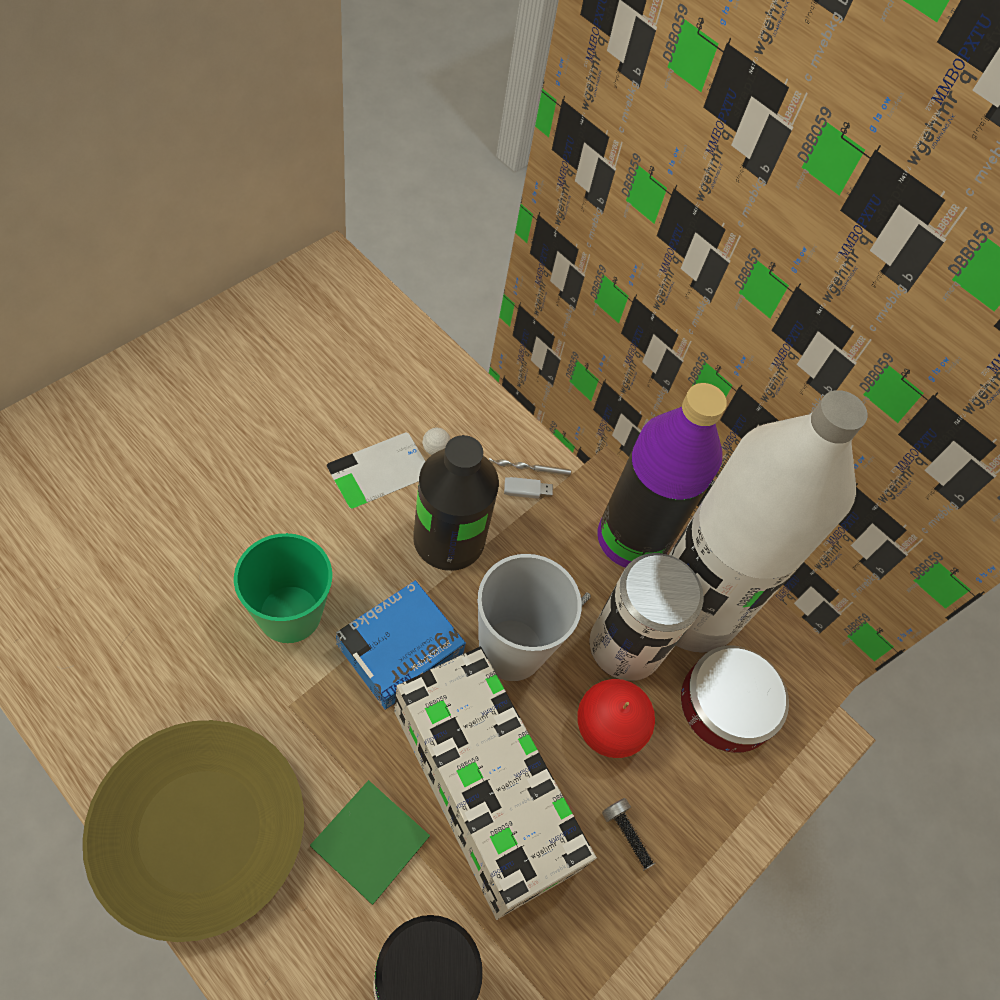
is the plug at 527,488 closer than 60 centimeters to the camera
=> Nope
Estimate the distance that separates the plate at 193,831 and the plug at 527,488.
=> 40.6 centimeters
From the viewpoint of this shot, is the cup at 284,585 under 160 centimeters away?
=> Yep
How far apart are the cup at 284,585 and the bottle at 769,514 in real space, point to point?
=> 41.2 centimeters
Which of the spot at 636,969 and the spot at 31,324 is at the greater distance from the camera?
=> The spot at 31,324
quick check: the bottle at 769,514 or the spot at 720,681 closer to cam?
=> The bottle at 769,514
